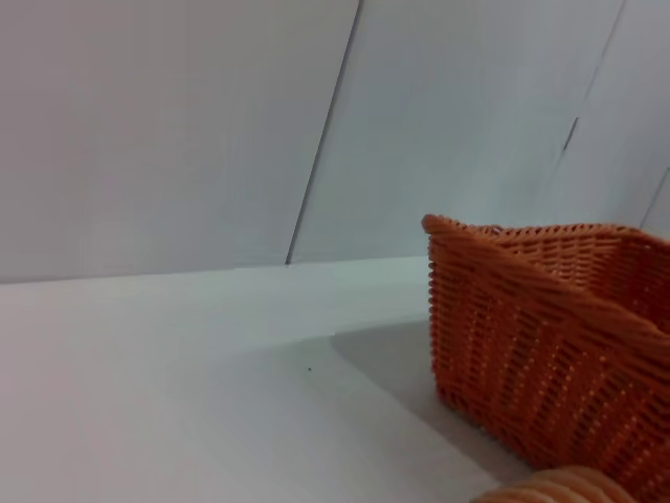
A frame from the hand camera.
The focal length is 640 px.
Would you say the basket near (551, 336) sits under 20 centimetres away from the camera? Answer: no
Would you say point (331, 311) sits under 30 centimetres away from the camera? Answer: no
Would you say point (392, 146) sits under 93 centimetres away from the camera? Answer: yes
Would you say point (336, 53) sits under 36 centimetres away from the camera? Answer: no
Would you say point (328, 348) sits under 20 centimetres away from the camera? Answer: no
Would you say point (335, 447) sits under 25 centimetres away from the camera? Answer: no
